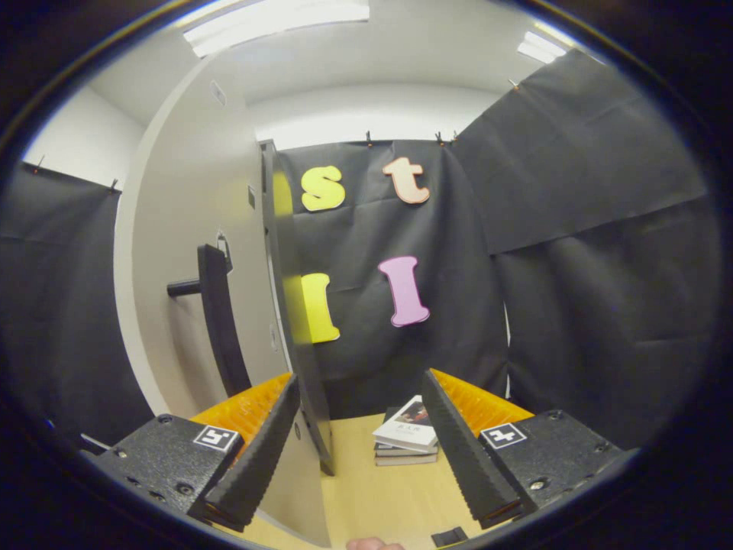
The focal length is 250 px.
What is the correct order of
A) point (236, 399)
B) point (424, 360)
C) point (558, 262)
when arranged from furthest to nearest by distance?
point (424, 360) → point (558, 262) → point (236, 399)

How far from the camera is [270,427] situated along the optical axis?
3.16 inches

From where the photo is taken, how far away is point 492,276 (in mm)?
906

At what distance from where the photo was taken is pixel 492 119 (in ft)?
2.392

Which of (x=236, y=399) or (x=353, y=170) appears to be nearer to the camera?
(x=236, y=399)

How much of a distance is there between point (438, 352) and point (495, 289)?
14.57 inches

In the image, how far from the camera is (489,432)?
6.3 centimetres

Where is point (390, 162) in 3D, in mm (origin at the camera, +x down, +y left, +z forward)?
(-565, -110, 978)

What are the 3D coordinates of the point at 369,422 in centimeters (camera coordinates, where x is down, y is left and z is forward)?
(60.5, -1.8, 73.9)

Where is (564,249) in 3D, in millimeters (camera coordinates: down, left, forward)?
(-97, -636, 594)

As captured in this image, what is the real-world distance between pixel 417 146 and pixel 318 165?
483mm

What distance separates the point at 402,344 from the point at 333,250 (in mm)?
471

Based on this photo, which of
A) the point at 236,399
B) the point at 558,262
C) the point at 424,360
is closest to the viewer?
the point at 236,399

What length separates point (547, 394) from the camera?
2.135 feet

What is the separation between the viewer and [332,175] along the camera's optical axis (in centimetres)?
93.8

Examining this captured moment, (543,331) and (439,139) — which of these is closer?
(543,331)

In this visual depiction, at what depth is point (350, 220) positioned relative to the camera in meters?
0.931

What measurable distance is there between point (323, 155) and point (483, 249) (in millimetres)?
817

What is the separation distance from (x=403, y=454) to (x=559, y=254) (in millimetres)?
768

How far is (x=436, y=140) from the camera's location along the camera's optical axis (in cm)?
101.9

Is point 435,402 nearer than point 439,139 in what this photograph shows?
Yes

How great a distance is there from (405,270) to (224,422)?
2.783 ft

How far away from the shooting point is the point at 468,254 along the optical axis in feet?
3.004
